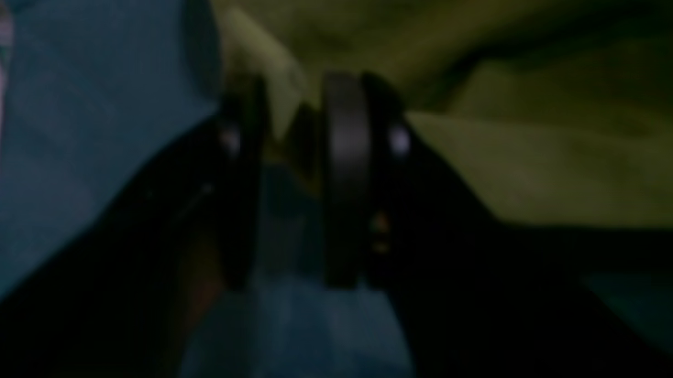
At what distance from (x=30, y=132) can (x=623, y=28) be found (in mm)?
220

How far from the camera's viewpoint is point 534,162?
132 millimetres

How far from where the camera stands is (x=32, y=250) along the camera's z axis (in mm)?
219

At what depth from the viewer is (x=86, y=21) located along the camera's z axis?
7.27 inches

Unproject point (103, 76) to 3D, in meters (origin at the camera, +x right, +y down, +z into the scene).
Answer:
(-0.091, -0.044, 0.187)

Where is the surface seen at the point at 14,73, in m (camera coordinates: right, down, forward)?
(-0.139, -0.050, 0.204)

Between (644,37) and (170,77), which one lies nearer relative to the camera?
(644,37)

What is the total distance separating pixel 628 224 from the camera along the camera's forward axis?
5.20 inches

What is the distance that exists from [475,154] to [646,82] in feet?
0.151

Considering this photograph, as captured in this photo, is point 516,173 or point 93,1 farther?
point 93,1

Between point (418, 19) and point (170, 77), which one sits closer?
point (418, 19)

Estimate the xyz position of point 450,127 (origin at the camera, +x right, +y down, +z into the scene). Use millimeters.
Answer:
(30, -16, 133)

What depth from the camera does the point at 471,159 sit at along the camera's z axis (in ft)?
0.437

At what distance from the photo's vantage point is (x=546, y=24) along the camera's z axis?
0.129 meters

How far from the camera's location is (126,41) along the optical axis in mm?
180

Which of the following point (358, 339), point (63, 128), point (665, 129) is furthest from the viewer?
point (63, 128)

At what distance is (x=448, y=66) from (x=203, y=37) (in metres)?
0.085

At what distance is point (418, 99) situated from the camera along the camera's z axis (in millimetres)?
142

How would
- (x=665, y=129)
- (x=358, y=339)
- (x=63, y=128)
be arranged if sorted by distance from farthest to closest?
(x=63, y=128)
(x=358, y=339)
(x=665, y=129)

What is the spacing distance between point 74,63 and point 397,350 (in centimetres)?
16.2

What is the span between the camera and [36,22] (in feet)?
0.636

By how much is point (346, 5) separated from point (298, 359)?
119 mm
